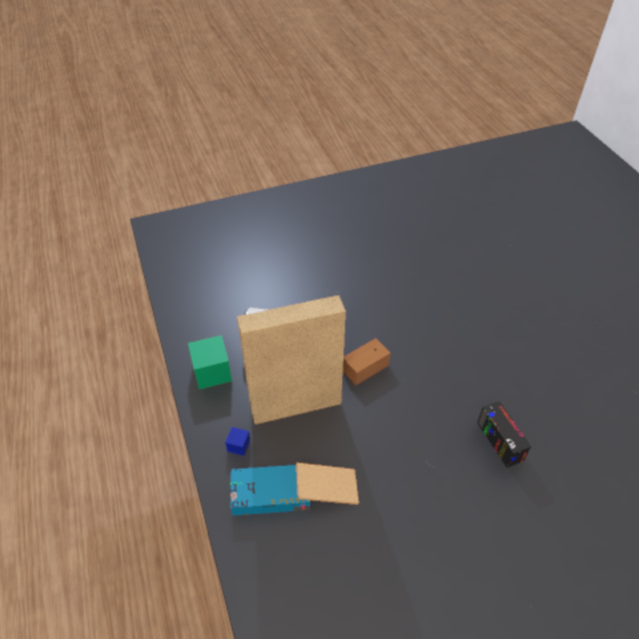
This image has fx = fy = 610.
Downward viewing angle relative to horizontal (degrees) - 49 degrees
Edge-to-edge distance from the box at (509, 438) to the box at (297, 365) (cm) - 20.0 centimetres
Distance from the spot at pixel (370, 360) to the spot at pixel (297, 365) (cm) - 15.6 centimetres
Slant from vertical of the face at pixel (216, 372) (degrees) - 1 degree
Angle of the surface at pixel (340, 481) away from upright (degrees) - 69 degrees
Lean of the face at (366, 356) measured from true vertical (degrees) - 88 degrees
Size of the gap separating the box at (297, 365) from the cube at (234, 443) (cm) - 2.6 centimetres
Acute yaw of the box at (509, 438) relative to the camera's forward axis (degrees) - 21 degrees
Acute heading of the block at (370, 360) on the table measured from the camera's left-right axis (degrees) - 36 degrees
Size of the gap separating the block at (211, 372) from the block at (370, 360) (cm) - 17.0 centimetres
